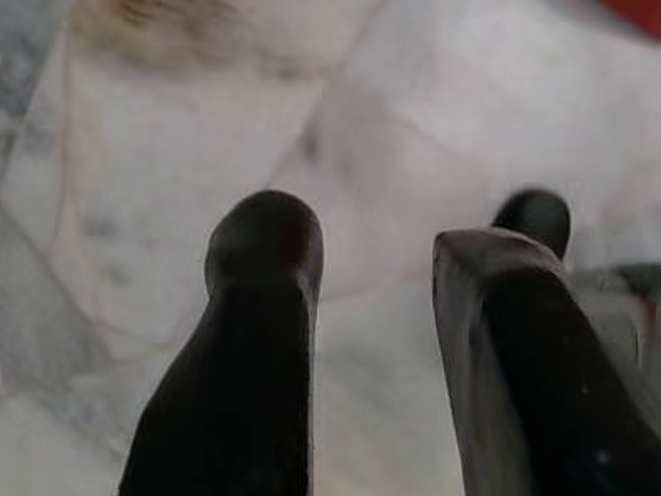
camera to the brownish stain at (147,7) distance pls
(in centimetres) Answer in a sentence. The estimated depth of the brownish stain at (147,7) from the camera is 61.5 cm.
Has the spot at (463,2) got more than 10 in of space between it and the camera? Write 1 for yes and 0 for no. 1
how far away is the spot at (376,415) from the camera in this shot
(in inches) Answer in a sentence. Seen from the camera, the spot at (376,415) lies at a depth of 25.8 in.
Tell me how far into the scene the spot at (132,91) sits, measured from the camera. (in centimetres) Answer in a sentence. The z-distance from the camera to the spot at (132,91) is 62.9 cm.
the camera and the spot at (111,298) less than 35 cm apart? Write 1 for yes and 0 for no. 0
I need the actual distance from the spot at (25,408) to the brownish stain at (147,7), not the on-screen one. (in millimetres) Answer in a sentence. The spot at (25,408) and the brownish stain at (147,7) sit about 414 mm from each other.
